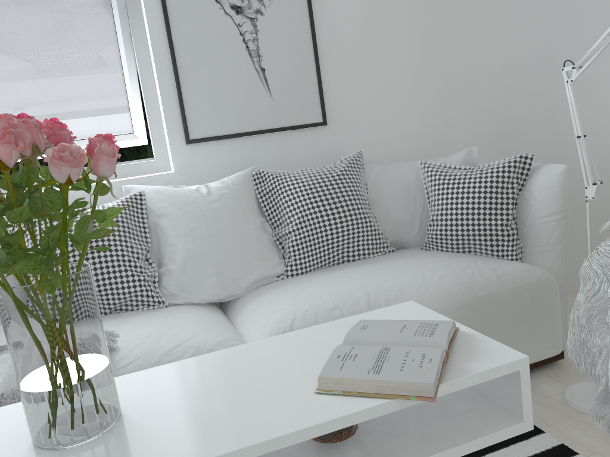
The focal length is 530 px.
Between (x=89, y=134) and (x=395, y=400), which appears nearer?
(x=395, y=400)

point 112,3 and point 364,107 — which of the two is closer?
point 112,3

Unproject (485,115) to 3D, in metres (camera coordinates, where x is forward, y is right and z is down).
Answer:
(3.03, 1.04, -0.65)

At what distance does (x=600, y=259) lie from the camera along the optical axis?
1159 mm

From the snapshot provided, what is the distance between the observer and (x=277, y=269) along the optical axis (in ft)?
6.85

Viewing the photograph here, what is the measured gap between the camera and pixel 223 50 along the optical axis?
250 cm

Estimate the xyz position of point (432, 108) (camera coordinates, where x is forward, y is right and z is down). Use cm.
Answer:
(291, 70, -66)

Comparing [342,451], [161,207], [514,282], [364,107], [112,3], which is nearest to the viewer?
[342,451]

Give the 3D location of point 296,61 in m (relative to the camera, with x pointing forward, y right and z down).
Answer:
(2.62, -0.04, -0.83)

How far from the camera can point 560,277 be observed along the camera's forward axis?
2001 mm

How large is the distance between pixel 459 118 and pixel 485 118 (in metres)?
0.17

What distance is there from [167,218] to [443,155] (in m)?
1.64

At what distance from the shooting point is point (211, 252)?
6.62ft

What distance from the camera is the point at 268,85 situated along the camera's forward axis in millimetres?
2590

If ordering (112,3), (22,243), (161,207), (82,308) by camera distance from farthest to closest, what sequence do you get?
(112,3)
(161,207)
(82,308)
(22,243)

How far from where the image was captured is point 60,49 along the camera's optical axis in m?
2.53

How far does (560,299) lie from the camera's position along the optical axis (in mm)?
2015

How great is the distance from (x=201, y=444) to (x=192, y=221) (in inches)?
49.2

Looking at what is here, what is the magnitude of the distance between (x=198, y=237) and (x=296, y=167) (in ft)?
2.75

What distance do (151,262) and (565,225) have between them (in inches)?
61.9

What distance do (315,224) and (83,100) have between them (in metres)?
1.46

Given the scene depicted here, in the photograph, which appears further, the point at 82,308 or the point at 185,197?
the point at 185,197

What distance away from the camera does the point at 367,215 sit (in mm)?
2214
